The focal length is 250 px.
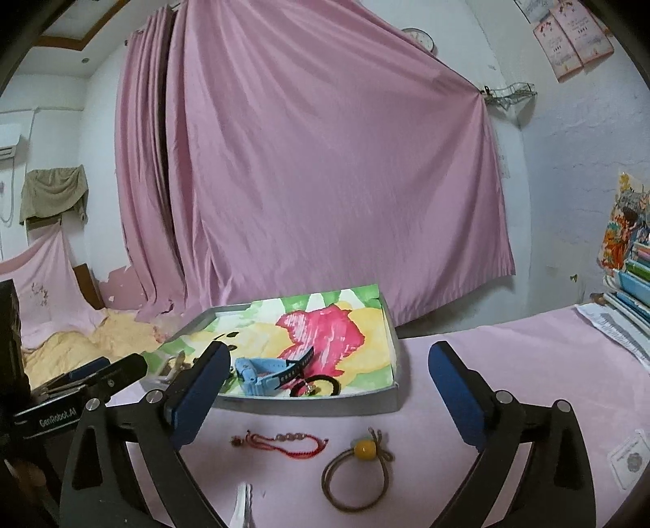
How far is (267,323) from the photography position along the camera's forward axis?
43.4 centimetres

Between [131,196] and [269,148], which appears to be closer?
[269,148]

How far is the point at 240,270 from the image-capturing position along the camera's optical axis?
3.391 ft

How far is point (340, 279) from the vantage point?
105.8cm

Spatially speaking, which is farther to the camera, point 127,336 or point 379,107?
point 127,336

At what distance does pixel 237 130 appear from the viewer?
3.180 feet

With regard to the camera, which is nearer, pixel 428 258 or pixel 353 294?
pixel 353 294

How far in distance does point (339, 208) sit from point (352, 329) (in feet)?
2.388

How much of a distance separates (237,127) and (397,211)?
0.831 meters

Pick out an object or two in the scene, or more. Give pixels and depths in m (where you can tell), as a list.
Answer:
- red cord bracelet (284, 442)
- yellow bead (365, 449): 0.154 m
- shallow grey metal tray (325, 404): 0.207 m

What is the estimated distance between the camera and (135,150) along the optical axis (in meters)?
1.101

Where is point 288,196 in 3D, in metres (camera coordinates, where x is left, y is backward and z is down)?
(0.165, -1.018, -0.326)

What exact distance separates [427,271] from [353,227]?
1.183 feet

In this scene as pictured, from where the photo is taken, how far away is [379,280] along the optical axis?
1037 mm

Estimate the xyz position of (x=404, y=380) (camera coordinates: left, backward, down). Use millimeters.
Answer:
(-85, -251, 119)

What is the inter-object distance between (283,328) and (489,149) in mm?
1115

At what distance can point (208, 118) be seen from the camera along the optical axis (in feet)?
3.047

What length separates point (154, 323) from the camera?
1.238 metres
